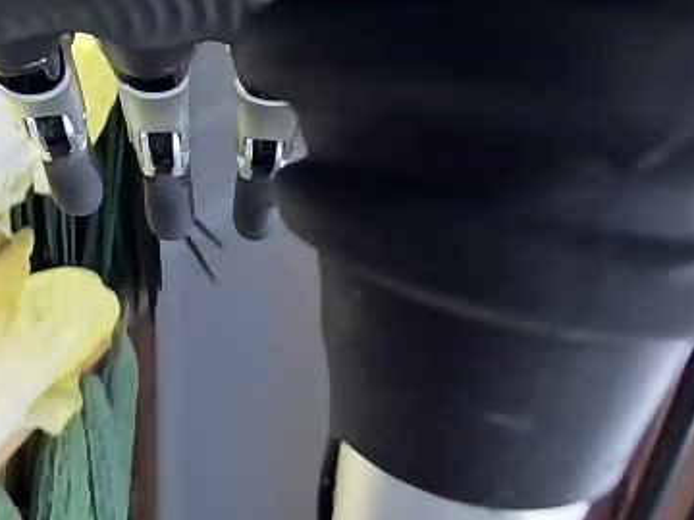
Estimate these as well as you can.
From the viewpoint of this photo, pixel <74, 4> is 0.079m away.
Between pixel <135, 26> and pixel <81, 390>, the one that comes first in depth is pixel <135, 26>.
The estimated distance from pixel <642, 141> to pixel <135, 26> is 0.068m.
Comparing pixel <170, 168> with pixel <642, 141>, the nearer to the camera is pixel <642, 141>.
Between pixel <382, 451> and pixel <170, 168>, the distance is 0.140m.
